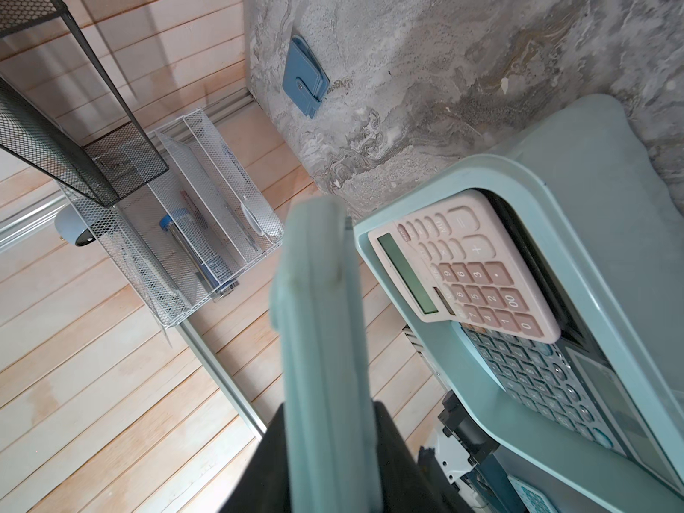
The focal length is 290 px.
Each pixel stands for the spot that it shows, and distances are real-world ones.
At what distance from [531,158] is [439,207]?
6.7 centimetres

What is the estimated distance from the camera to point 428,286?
0.295m

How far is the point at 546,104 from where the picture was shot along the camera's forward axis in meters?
0.240

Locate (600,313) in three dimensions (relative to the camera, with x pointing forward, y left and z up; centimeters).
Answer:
(14.4, -12.5, -2.6)

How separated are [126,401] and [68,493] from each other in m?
0.183

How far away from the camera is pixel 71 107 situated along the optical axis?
46.3cm

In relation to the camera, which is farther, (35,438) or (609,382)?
(35,438)

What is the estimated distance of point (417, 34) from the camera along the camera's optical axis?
0.937 ft

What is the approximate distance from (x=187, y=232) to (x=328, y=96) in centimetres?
37.5

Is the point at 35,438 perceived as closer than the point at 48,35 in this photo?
No

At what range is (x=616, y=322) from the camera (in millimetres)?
145

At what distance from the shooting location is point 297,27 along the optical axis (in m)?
0.416

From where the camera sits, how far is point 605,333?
0.148 metres

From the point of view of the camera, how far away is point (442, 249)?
0.775 ft

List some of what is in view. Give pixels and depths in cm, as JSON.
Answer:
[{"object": "pink calculator", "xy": [464, 266], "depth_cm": 22.8}]

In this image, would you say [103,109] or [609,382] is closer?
[609,382]

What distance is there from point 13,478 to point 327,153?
0.858 meters

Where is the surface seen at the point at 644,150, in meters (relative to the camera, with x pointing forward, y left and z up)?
(0.205, -0.210, 0.069)
